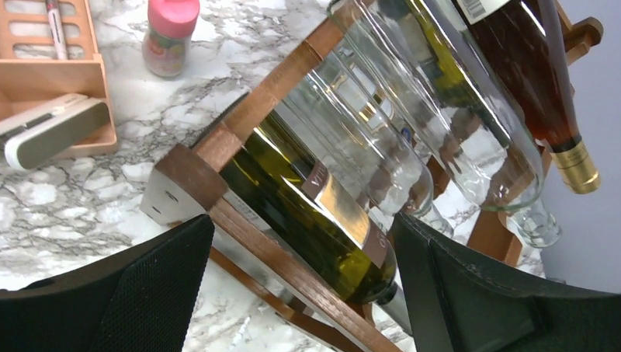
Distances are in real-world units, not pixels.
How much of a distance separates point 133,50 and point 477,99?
0.371 m

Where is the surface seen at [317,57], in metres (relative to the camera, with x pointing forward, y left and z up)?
(0.194, -0.004, 0.068)

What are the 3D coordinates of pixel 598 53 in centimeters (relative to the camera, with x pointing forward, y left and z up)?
(60.6, -53.7, 22.8)

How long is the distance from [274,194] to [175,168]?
11.4 cm

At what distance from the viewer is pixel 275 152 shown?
0.797 feet

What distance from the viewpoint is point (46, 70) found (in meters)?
0.287

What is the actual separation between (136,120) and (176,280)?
32.7cm

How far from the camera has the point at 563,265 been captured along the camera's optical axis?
2.363 feet

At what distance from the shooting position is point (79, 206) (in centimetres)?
34.4

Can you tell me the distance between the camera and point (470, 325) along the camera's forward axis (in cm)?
7.6

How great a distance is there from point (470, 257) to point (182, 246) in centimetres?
9.0

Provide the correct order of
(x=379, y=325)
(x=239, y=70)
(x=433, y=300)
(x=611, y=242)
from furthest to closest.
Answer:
(x=611, y=242)
(x=379, y=325)
(x=239, y=70)
(x=433, y=300)

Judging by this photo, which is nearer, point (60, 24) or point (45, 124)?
point (45, 124)

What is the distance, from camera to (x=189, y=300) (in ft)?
0.395

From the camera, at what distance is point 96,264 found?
87 millimetres

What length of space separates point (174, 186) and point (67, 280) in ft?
0.244

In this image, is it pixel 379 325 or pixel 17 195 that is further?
pixel 379 325

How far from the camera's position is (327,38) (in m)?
0.196

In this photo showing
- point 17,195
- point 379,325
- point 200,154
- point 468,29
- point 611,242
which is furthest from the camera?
point 611,242

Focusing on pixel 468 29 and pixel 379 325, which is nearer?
pixel 468 29

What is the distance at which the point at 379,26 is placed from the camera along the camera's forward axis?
207 millimetres

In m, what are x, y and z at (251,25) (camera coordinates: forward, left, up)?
(0.467, 0.081, 0.209)

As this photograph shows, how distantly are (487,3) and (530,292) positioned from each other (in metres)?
0.238
